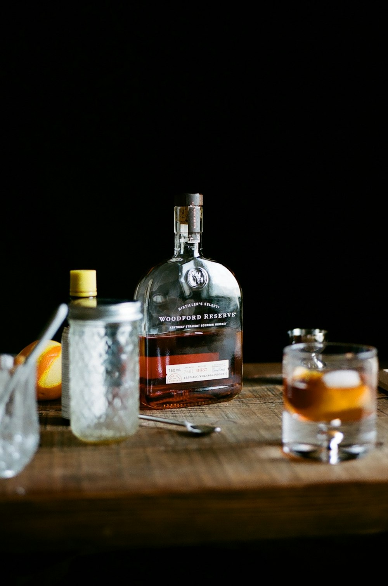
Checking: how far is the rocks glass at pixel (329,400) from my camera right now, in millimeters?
851 mm.
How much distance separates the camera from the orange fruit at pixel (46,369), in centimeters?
104.5 cm.
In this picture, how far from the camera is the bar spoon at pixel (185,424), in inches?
36.8 in.
